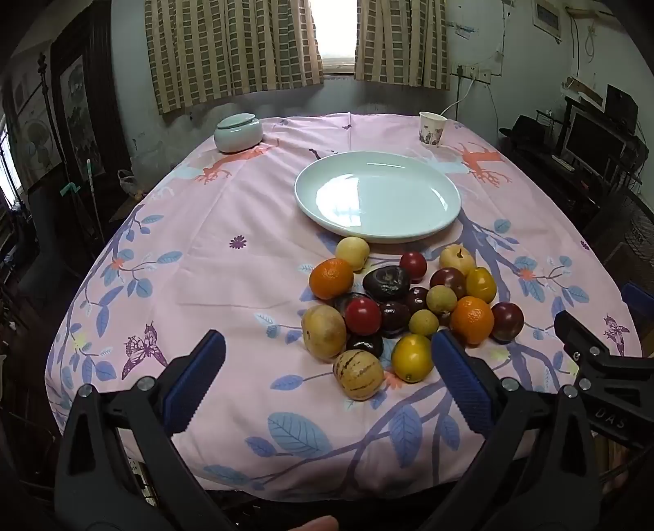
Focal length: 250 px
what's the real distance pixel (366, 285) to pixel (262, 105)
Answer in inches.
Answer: approximately 49.8 inches
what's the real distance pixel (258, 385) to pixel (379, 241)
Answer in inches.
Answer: approximately 8.1 inches
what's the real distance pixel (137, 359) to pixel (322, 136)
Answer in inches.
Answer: approximately 25.1 inches
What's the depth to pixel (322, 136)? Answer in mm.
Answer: approximately 620 millimeters
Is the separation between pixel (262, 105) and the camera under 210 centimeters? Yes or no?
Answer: yes
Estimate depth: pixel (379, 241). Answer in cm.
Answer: approximately 29.5 centimeters
